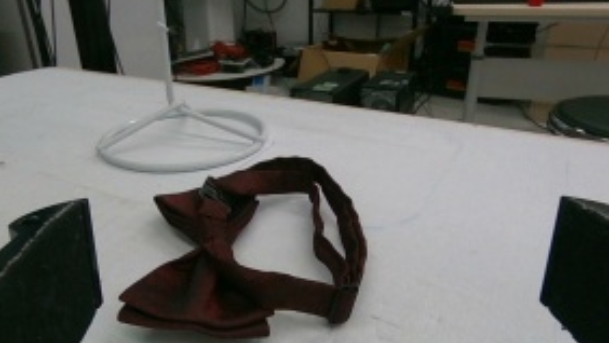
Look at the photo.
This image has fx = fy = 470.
Checking: how far is the spot at column 236, row 225 from my camera right now (cm)? -> 23.7 cm
Which sits in front relative to the camera, the spot at column 251, row 242 or the spot at column 594, row 14? -> the spot at column 251, row 242
Would the spot at column 70, row 244 be more than 17 cm from the camera in this shot? Return a boolean. -> false
I want the one farther from the camera, the spot at column 538, row 76 or the spot at column 227, row 48. -> the spot at column 227, row 48
Need depth of the spot at column 366, row 173 from the camera. [cm] -> 31.9 cm
